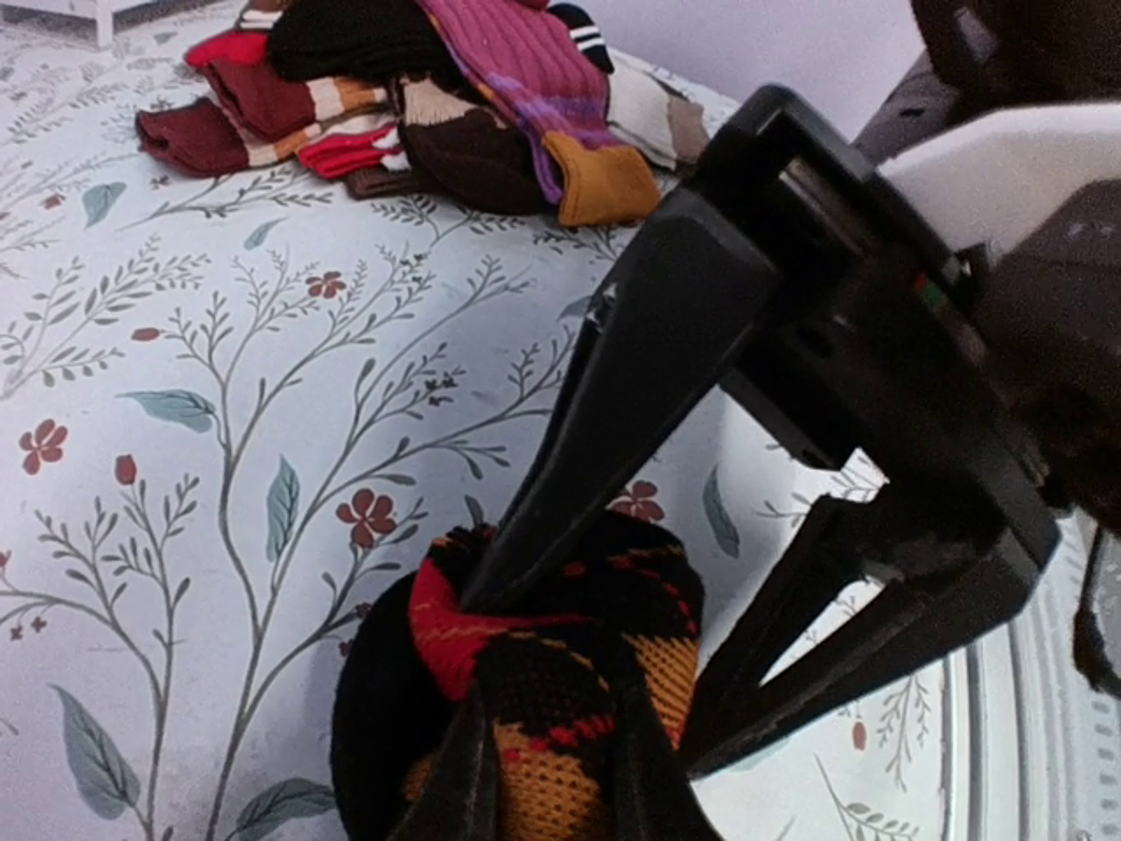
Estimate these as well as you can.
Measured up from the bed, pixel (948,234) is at 10.9cm.
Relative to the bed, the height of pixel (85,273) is 0.0cm.
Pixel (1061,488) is 8.7cm above the bed.
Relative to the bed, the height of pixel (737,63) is 2.2cm.
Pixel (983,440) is 9.0cm above the bed.
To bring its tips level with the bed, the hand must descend 3.2cm.
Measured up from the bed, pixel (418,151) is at 2.8cm.
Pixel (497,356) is 0.0cm above the bed.
